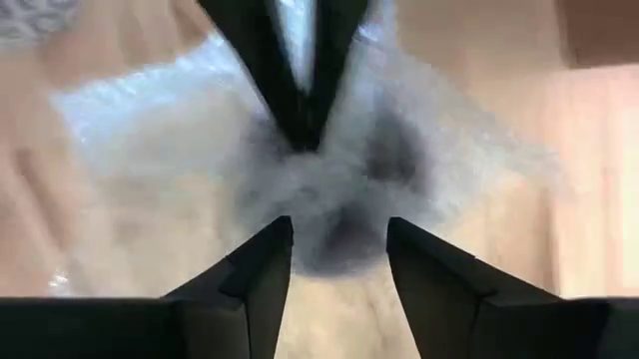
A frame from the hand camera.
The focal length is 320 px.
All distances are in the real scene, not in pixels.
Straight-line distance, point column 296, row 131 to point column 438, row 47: 16.2 cm.
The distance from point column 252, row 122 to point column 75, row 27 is 11.6 cm.
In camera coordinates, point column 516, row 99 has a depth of 21.5 cm.
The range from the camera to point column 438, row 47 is 20.5 cm.
